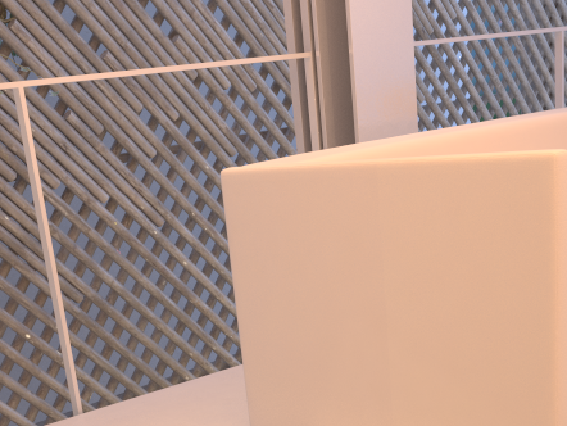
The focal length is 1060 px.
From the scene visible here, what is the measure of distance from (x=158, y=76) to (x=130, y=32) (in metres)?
0.16

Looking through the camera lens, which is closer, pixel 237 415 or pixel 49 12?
pixel 237 415

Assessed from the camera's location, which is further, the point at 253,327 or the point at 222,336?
the point at 222,336

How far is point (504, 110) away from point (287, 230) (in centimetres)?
418

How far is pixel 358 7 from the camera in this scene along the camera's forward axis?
6.26 feet

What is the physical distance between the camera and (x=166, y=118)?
12.1 feet

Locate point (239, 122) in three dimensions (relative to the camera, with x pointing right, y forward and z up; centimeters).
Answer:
(-16, 396, 29)

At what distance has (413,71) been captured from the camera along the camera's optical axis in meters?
2.00

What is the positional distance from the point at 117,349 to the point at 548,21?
116 inches

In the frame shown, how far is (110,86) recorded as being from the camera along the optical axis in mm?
3528

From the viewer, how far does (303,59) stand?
201 cm

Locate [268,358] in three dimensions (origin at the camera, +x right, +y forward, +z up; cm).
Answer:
(-2, 137, -18)

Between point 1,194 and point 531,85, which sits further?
point 531,85

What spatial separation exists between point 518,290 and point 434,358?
0.45 ft

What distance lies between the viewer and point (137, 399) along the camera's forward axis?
5.54 ft

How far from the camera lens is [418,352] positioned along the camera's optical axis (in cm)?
117

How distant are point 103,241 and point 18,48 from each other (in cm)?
60

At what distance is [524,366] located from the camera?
107cm

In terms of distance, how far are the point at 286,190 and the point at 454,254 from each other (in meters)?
0.26

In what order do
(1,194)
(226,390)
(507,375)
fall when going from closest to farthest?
(507,375) < (226,390) < (1,194)

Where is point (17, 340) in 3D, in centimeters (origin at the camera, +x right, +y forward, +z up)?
(-82, 328, -39)

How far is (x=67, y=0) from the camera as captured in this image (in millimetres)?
3424

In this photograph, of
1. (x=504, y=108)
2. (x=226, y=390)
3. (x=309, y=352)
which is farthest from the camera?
(x=504, y=108)
